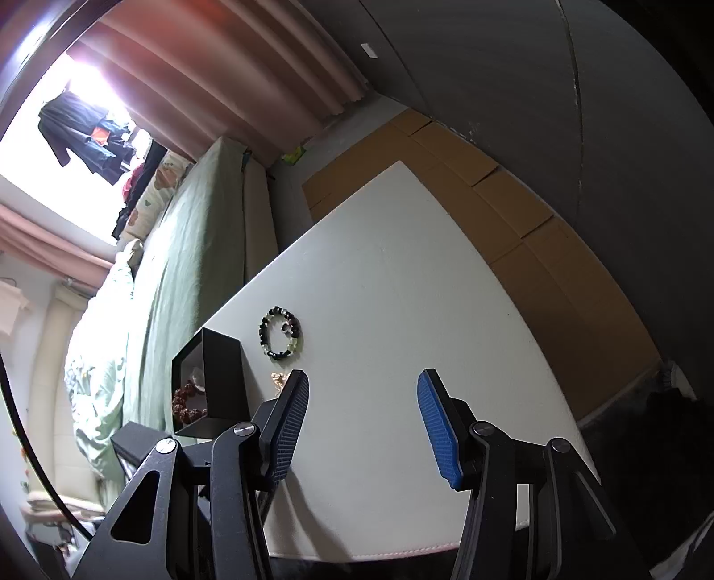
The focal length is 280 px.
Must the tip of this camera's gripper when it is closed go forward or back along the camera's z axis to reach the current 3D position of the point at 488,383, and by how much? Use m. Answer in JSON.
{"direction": "forward", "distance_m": 0.036}

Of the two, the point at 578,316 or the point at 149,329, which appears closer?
the point at 578,316

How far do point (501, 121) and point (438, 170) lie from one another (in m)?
0.324

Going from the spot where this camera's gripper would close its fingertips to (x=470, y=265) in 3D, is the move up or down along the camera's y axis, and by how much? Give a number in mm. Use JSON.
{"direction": "up", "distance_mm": 69}

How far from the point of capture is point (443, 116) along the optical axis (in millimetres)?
804

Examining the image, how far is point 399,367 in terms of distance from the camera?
0.208 m

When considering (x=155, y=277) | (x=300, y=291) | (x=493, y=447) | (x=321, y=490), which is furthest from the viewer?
(x=155, y=277)

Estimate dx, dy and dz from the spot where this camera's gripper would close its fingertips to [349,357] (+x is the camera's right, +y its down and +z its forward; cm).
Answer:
(-1.1, 0.7, 10.9)

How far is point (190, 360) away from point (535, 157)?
0.804m

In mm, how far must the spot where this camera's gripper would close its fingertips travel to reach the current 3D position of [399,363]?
85

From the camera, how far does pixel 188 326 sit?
1.541 ft

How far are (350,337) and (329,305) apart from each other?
0.046 metres

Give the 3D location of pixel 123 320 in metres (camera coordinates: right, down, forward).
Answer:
(-1.178, 0.066, 0.989)

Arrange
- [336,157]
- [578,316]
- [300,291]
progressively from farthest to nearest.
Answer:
[336,157], [578,316], [300,291]

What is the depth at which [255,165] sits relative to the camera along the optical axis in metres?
1.282

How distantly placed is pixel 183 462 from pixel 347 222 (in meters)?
0.278

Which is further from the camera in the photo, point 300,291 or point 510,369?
point 300,291

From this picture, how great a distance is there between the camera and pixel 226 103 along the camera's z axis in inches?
39.43

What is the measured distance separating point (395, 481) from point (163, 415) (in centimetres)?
49.8

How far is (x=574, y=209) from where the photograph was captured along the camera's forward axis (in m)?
0.469

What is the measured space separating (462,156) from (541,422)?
901mm

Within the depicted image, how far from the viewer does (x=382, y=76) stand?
949mm

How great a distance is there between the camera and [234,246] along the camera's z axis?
733mm

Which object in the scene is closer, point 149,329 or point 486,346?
point 486,346

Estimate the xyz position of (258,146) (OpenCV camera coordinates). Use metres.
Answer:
(-0.593, -0.927, 1.314)

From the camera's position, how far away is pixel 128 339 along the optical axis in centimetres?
85.8

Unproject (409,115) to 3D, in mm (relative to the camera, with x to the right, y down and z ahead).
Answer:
(222, -878, 1024)
